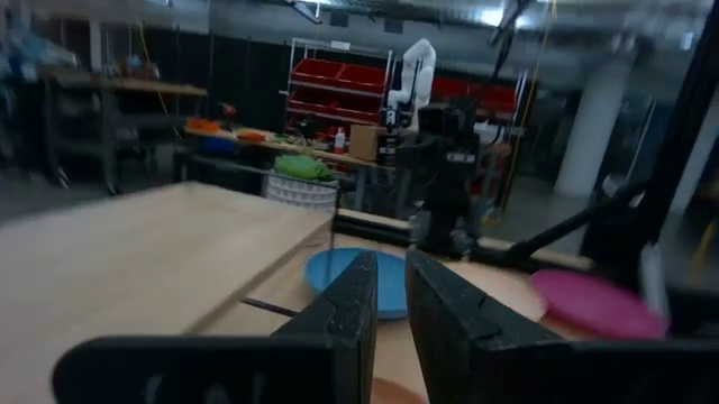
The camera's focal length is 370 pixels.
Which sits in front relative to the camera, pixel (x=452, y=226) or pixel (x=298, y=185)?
pixel (x=298, y=185)
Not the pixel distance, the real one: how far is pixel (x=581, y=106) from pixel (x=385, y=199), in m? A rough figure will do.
2.7 meters
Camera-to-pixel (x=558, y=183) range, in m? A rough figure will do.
4.4 meters
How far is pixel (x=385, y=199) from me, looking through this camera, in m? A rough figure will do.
3.4 meters
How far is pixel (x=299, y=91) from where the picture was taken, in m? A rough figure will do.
3.6 meters
